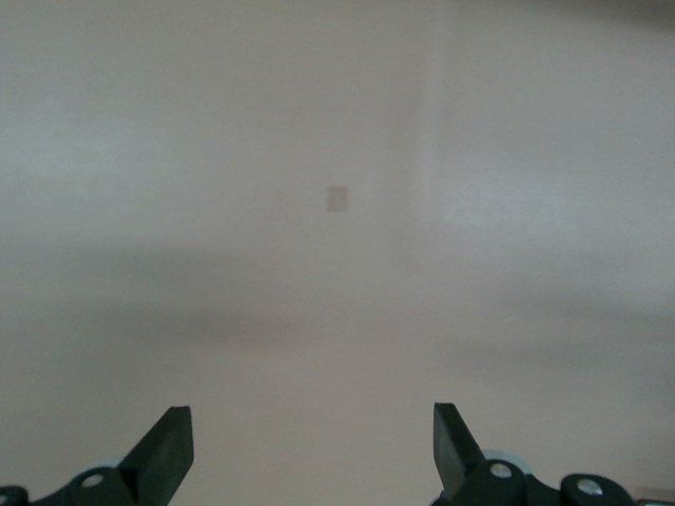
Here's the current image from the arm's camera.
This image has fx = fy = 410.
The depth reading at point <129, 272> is 19.1 in.
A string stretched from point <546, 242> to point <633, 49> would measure 9.8 in.
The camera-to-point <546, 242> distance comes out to 19.7 in.
